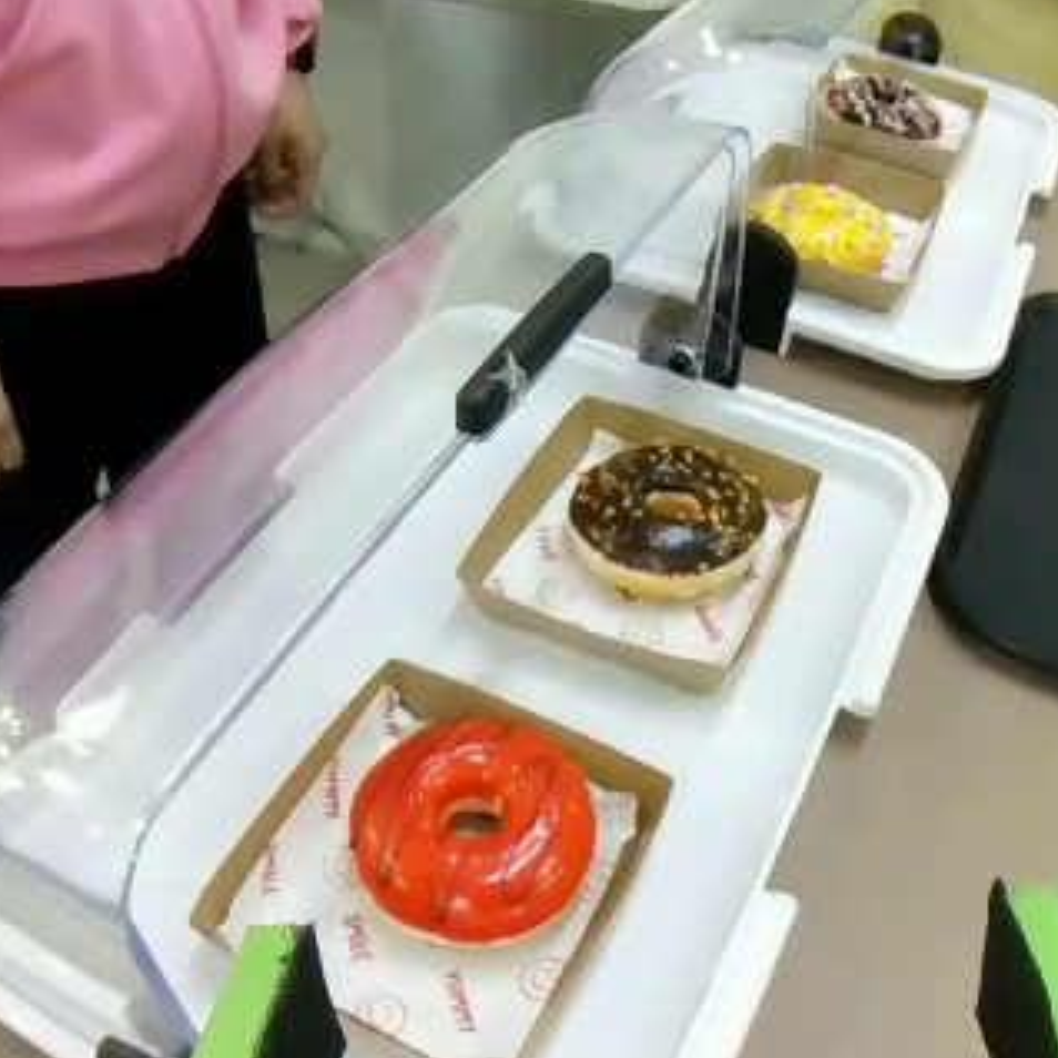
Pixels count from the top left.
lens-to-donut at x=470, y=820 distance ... 18.2 inches
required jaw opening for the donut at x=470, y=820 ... 3.6 inches
